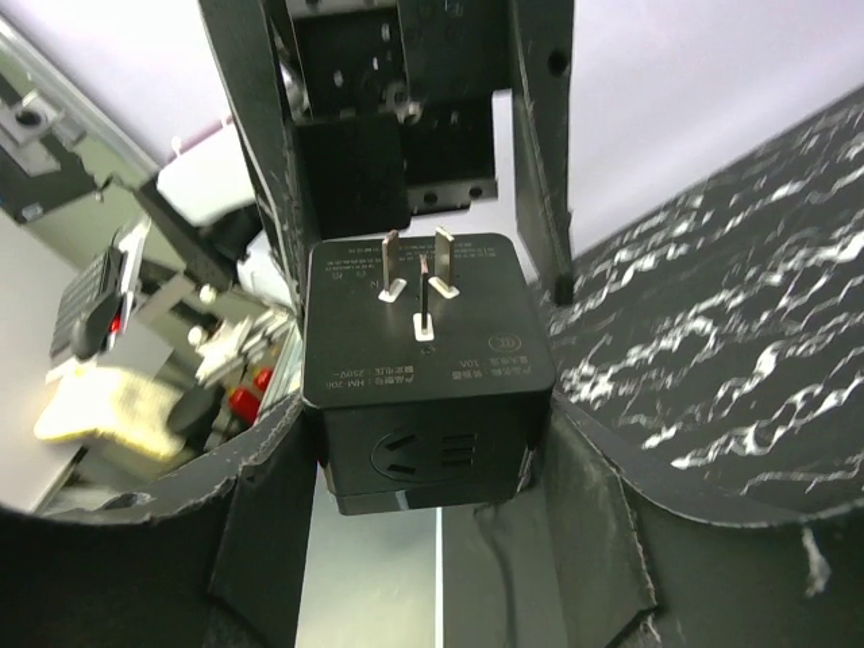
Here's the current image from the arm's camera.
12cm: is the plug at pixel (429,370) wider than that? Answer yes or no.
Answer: No
